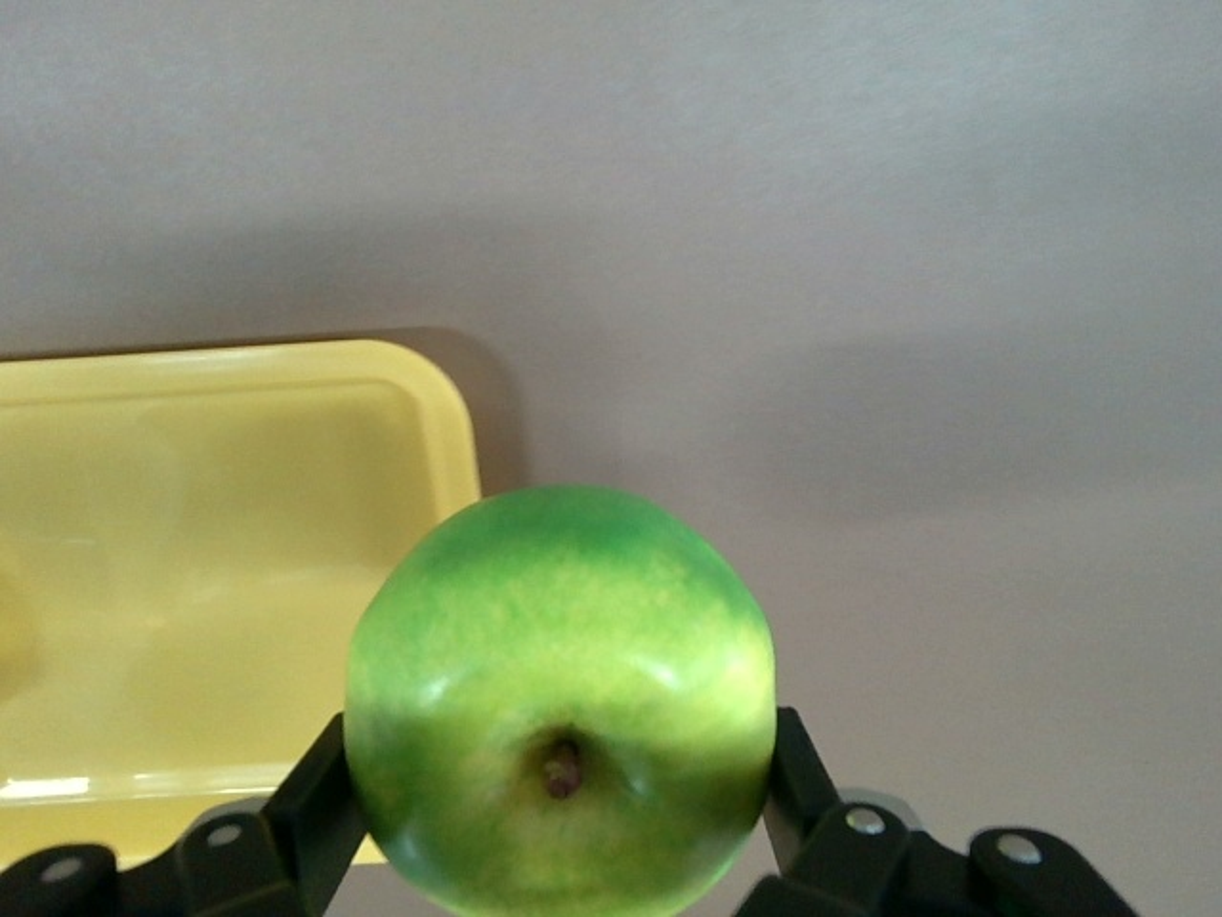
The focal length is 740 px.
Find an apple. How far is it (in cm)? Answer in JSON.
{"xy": [562, 702], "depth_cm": 11.7}
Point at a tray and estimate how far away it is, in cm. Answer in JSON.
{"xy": [210, 507], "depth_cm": 31.7}
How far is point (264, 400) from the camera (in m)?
0.30
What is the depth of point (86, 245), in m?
0.28
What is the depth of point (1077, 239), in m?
0.29
